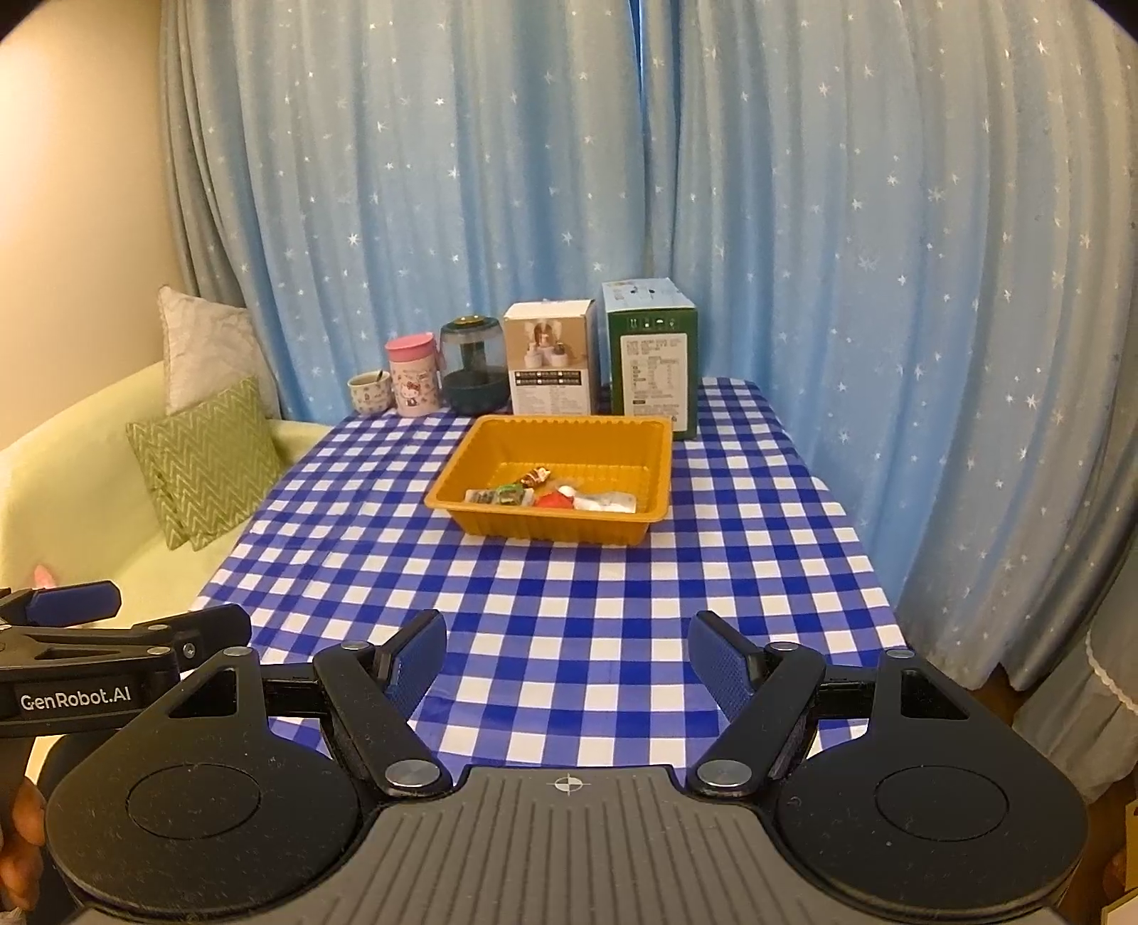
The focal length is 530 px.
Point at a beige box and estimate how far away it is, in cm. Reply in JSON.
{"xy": [551, 339], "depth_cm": 81.5}
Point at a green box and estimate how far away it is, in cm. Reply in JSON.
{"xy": [653, 322], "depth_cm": 70.4}
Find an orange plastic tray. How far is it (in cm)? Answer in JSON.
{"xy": [598, 454], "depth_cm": 73.2}
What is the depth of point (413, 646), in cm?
10.5
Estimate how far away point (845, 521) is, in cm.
59.7
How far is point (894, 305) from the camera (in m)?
0.829
